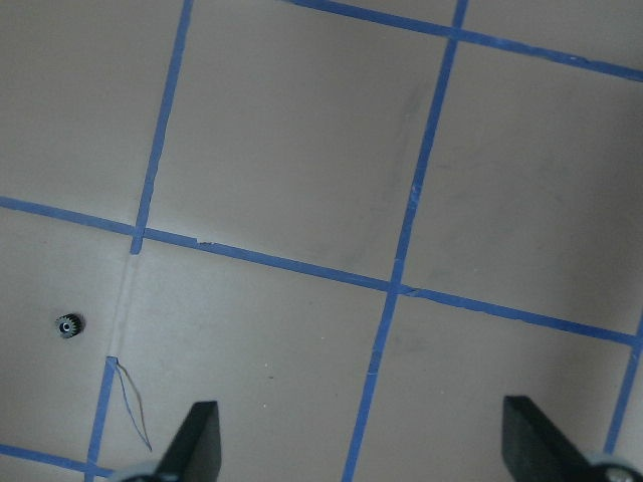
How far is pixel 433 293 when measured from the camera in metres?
0.442

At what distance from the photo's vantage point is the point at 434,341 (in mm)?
445

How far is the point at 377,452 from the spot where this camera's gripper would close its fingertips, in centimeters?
33.1

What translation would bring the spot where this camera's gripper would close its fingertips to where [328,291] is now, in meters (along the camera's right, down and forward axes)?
(-0.008, -0.010, 0.283)

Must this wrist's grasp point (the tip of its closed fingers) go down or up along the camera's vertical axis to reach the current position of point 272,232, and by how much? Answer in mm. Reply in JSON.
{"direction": "up", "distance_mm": 66}

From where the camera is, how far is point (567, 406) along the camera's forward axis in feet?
1.470

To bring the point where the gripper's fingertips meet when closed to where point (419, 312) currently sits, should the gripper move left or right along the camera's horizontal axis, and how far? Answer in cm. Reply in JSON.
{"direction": "right", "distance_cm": 7.9}

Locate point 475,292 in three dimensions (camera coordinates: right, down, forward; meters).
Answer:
(0.144, 0.049, 0.441)

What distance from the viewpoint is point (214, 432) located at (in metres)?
0.139

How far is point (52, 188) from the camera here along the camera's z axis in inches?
17.31

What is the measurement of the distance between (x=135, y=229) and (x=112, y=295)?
68 mm

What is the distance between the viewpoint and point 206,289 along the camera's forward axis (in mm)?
444

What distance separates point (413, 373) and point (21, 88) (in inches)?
17.95

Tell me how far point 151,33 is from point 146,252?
202mm

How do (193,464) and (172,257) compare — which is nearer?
(193,464)

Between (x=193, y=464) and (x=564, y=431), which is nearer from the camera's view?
(x=193, y=464)

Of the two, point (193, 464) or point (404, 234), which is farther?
point (404, 234)

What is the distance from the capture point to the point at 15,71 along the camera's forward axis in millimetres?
433

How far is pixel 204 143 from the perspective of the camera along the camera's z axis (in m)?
0.435

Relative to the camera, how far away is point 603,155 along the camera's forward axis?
431mm

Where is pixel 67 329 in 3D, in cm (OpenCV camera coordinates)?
(-24.3, 8.4, 44.3)

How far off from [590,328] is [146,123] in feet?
1.510

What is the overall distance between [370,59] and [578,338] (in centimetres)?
32.7

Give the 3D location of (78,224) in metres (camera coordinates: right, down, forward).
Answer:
(-0.232, -0.016, 0.442)

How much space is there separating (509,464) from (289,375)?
12.78 inches
